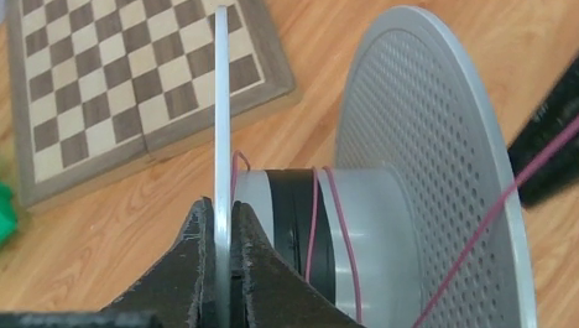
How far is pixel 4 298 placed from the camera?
0.487m

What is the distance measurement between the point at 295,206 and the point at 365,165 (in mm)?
51

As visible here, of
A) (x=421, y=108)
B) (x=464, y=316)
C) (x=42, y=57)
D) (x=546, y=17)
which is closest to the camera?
(x=464, y=316)

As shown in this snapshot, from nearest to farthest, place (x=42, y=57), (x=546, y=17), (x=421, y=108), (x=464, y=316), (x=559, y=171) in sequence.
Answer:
(x=559, y=171) → (x=464, y=316) → (x=421, y=108) → (x=546, y=17) → (x=42, y=57)

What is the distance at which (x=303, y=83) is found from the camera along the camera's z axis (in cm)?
47.8

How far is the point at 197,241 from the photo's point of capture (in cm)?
10.8

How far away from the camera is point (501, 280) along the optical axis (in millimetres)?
124

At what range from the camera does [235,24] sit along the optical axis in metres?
0.490

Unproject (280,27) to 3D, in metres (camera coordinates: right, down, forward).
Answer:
(-0.010, -0.129, 0.505)

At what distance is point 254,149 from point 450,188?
32.8 cm

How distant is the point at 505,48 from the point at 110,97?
0.349 metres

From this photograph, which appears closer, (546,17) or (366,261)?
(366,261)

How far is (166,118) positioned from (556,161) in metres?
0.395

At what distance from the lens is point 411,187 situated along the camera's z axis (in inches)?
7.01

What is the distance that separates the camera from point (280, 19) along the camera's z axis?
50.9 centimetres

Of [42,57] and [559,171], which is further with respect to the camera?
[42,57]

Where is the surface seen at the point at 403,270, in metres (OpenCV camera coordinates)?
(0.035, 0.033, 0.172)

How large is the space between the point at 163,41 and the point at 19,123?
6.95 inches

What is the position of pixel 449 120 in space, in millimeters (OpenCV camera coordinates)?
(43, -12, 150)

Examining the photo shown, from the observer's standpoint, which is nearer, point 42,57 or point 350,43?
point 350,43

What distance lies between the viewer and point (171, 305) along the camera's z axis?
78 mm

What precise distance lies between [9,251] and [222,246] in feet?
1.579

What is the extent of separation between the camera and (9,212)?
492 millimetres
